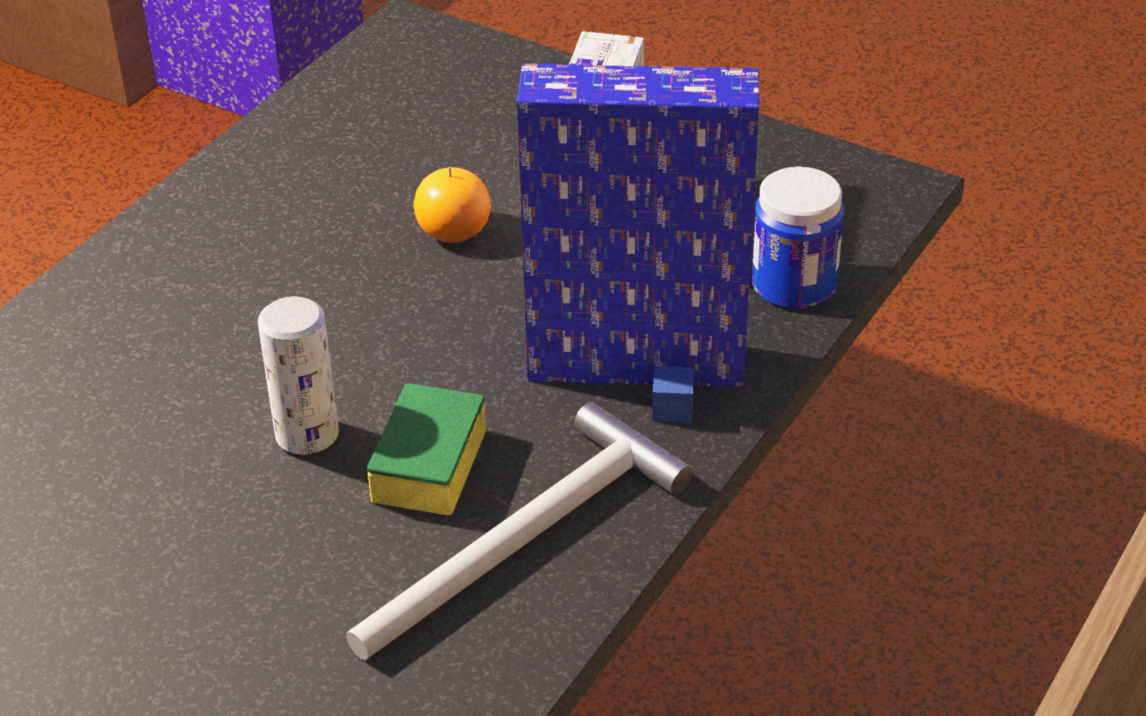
the can at pixel (299,375) vs pixel (764,149) nearer: The can at pixel (299,375).
nearer the camera, pixel (512,189) or the cube at pixel (672,394): The cube at pixel (672,394).
measured depth of pixel (380,637): 150cm.
the sponge at pixel (427,449) distance to camera: 162cm.
the can at pixel (299,375) distance from the sponge at pixel (427,449): 12cm.
distance from the hammer at pixel (526,524) to the cube at pixel (672,394): 19cm.
